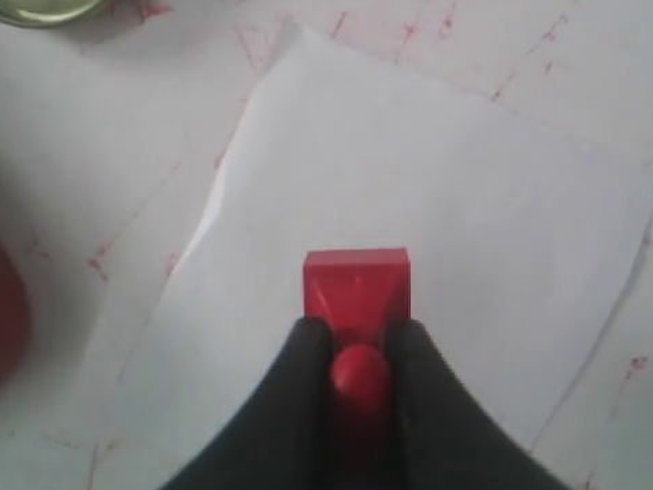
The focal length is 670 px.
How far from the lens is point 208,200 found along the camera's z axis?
18.8 cm

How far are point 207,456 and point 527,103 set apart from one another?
5.19 inches

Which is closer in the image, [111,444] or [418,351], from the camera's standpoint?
[418,351]

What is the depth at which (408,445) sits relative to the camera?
0.084 m

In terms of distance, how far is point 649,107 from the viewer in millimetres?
176

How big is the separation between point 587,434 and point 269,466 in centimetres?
13.1

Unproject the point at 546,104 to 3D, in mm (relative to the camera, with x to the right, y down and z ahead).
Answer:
(59, -38, 178)

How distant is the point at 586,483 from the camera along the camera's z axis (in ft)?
0.609

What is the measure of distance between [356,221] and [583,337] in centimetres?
6.9

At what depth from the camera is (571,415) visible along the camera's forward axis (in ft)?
0.605

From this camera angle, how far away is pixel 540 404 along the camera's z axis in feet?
0.606

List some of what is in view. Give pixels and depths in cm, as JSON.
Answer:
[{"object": "stamp", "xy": [356, 288], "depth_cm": 11.6}, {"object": "paper", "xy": [466, 199], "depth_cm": 18.2}]

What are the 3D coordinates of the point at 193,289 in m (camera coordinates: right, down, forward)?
(-0.037, 0.012, 0.190)

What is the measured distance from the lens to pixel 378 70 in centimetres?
18.0

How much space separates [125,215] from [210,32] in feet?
0.182

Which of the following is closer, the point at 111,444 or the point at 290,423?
the point at 290,423

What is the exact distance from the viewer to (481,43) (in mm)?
178

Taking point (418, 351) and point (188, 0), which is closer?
point (418, 351)
